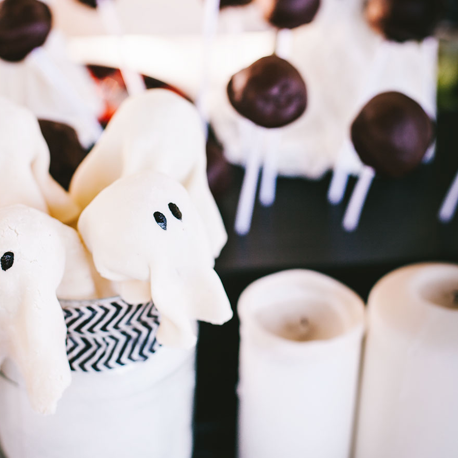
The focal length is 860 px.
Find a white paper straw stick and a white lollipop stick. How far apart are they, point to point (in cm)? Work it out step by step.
White paper straw stick: at (209, 44), depth ≈ 45.5 cm
White lollipop stick: at (345, 145), depth ≈ 46.0 cm
Gap in the image plane ≈ 9.0 cm
Depth gap = 46.0 - 45.5 = 0.5 cm
Total distance = sqrt(gap in the image plane^2 + depth gap^2) = sqrt(9.0^2 + 0.5^2) = 9.0 cm
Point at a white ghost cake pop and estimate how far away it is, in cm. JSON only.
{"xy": [13, 306], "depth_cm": 30.9}
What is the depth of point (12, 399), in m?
0.361
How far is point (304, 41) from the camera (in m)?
0.531
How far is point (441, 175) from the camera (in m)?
0.509
